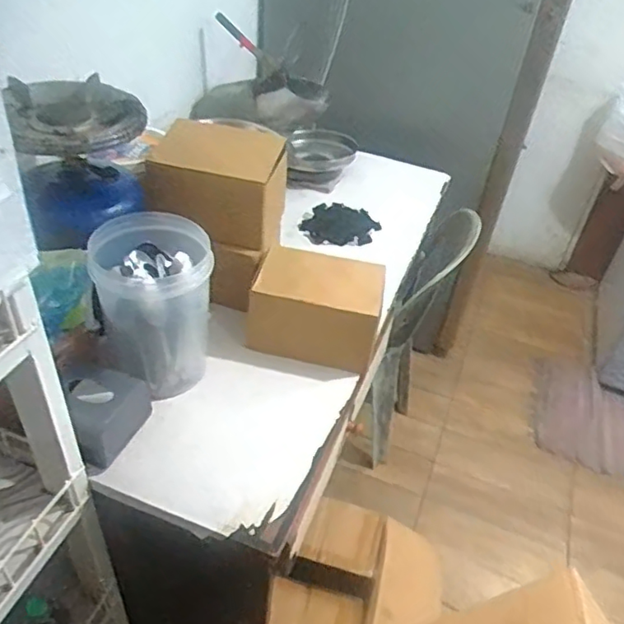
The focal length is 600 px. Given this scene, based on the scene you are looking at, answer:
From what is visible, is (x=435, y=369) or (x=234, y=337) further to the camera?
(x=435, y=369)

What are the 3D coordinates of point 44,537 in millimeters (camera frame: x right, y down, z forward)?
(-336, 284, 748)

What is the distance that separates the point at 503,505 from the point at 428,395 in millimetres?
483

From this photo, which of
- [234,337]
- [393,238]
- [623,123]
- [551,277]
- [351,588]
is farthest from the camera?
[551,277]

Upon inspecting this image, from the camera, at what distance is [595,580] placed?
150.0 centimetres

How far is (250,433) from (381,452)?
92.2cm

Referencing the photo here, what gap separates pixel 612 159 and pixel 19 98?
1.93m

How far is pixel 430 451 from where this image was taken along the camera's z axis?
6.075 ft

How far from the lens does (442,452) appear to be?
1895 mm

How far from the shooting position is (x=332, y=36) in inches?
59.49

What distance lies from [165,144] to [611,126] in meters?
1.66

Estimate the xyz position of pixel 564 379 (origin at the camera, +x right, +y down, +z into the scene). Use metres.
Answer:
(0.906, 0.244, 2.140)

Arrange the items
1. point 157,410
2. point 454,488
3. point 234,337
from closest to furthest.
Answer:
1. point 157,410
2. point 234,337
3. point 454,488

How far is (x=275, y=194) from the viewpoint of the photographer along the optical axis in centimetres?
99.5

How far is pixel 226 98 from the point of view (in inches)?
54.64

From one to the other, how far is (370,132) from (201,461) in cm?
100.7

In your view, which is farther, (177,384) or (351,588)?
(351,588)

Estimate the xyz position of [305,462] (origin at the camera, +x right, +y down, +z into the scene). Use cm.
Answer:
(-0.9, 21.7, 85.9)

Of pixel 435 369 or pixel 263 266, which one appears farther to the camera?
pixel 435 369

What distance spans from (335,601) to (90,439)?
636 millimetres

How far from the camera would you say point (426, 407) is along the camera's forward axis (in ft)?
7.13

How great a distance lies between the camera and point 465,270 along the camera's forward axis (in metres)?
1.87

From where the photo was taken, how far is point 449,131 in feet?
5.34
